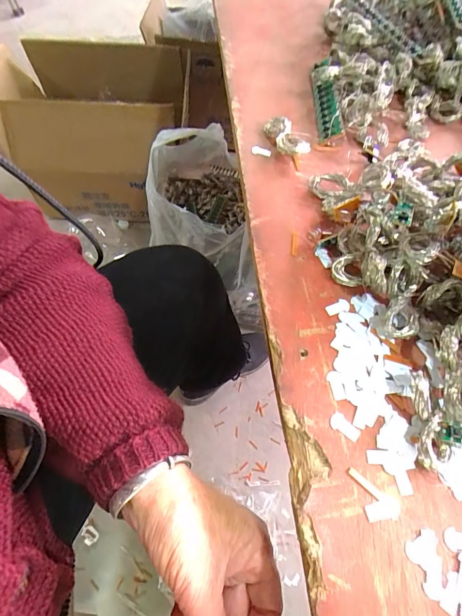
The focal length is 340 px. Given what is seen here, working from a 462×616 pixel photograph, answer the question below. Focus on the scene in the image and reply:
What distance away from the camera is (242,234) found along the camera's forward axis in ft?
1.936

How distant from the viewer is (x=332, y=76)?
32.6 cm

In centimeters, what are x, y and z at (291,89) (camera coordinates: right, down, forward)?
(6.4, -22.9, 35.2)

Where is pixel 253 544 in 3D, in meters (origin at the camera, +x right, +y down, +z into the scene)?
(0.014, 0.142, 0.202)

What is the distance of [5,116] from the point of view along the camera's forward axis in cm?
75.9

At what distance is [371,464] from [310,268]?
0.433ft

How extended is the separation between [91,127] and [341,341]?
793mm

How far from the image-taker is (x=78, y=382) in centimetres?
22.0

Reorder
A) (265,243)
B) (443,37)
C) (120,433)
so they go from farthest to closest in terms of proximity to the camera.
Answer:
(443,37) → (265,243) → (120,433)

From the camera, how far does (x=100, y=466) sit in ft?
0.664

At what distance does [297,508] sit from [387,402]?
0.081m

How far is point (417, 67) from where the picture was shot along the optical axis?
337 mm

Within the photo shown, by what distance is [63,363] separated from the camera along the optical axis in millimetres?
223

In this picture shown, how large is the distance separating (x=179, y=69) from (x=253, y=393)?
835mm

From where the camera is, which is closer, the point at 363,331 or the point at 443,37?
the point at 363,331

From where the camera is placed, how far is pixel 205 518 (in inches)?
7.70

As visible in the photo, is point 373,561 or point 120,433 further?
point 120,433

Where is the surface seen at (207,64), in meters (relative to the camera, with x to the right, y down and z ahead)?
(-0.058, -0.601, 0.830)

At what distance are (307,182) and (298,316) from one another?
0.126 meters

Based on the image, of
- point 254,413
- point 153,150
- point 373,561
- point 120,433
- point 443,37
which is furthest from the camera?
point 254,413

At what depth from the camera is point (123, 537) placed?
1.983 ft

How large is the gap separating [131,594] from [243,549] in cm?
53.8

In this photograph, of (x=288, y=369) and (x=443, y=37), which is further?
(x=443, y=37)
